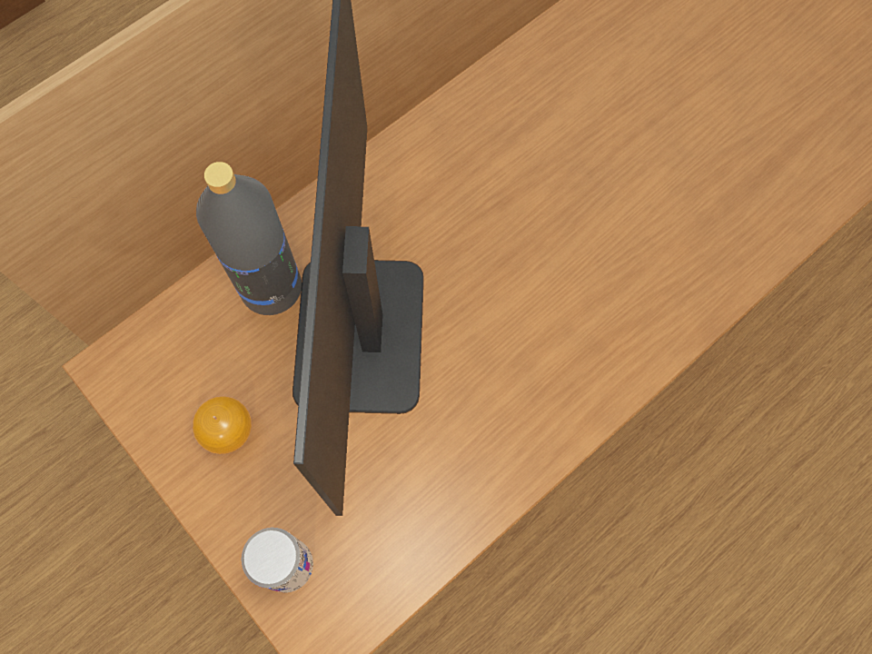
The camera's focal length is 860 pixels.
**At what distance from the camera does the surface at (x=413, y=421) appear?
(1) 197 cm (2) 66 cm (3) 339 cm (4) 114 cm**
4

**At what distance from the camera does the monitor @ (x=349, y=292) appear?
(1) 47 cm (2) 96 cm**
2

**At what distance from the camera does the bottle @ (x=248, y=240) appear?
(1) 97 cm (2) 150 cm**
1

